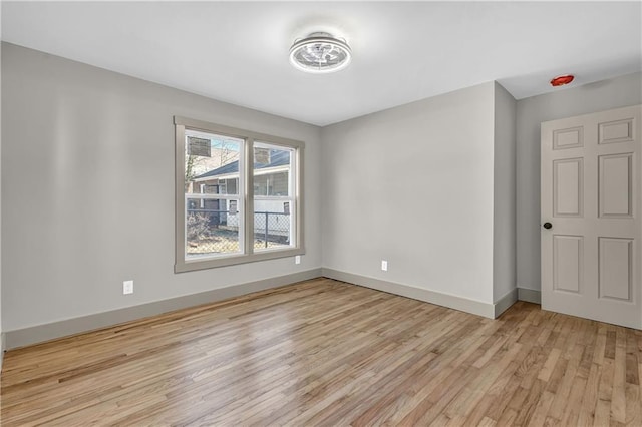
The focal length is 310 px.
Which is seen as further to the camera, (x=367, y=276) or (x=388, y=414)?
(x=367, y=276)

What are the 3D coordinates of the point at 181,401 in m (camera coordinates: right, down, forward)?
(-0.83, 1.12, 1.83)

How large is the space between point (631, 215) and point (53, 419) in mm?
4762

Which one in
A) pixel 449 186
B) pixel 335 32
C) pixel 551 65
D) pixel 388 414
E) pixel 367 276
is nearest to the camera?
pixel 388 414

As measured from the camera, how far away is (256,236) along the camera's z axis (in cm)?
444

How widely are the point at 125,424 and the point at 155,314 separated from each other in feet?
5.80

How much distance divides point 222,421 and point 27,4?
2895 millimetres

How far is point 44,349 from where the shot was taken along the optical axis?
98.0 inches

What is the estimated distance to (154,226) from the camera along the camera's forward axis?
328 centimetres

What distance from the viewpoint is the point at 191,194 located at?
3646 millimetres

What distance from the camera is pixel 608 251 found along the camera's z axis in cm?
308

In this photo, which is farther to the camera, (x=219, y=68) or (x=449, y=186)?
(x=449, y=186)

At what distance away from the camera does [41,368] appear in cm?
220

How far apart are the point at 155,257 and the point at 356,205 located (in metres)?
2.72

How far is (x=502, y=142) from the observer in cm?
345

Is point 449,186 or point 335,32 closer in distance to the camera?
point 335,32

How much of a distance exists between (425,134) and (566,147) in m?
1.46

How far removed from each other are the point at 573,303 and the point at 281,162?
4019 mm

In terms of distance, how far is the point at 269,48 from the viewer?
8.44 feet

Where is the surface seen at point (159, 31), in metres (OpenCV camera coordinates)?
(-1.22, -1.38, 2.33)

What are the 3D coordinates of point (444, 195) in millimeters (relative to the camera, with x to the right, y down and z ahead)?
(1466, -208, 3629)

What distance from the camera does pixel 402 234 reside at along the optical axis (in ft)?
13.2

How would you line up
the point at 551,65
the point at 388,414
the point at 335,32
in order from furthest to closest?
the point at 551,65 > the point at 335,32 > the point at 388,414
